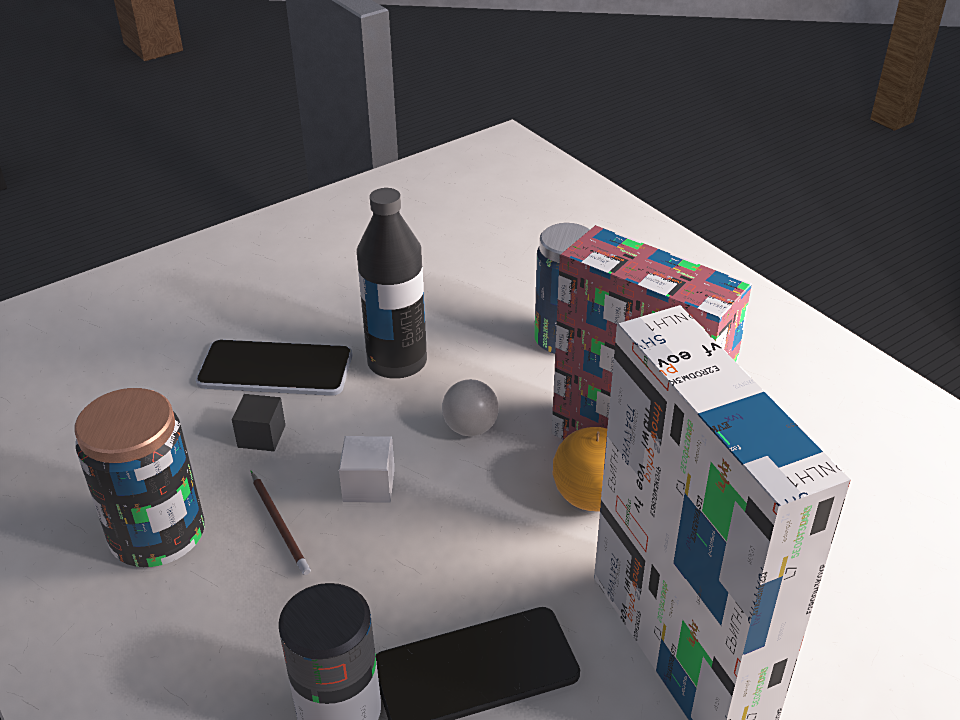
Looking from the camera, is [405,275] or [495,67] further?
[495,67]

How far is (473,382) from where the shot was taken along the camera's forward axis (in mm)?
1081

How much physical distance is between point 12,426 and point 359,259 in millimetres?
395

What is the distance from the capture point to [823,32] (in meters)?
3.951

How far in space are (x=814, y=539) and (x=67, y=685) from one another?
59.6 centimetres

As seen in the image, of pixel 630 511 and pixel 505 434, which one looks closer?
pixel 630 511

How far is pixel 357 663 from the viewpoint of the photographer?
785mm

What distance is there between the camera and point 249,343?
1.207 metres

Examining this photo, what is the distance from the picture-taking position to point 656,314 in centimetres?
78.8

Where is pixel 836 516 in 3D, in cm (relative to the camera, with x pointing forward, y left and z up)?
(68.2, -22.2, -9.7)

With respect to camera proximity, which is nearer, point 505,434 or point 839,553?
point 839,553

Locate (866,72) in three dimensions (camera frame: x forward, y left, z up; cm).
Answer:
(370.0, -130.2, 96.9)

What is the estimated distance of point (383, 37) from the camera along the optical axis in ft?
7.178

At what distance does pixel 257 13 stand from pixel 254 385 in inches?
130.38

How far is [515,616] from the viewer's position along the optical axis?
0.924 meters

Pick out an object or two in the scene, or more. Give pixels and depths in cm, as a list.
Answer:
- phone (275, 367): 117.5 cm
- bottle (391, 290): 109.7 cm

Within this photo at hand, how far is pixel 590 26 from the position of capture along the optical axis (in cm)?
400.9

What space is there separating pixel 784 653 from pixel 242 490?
52.8 cm
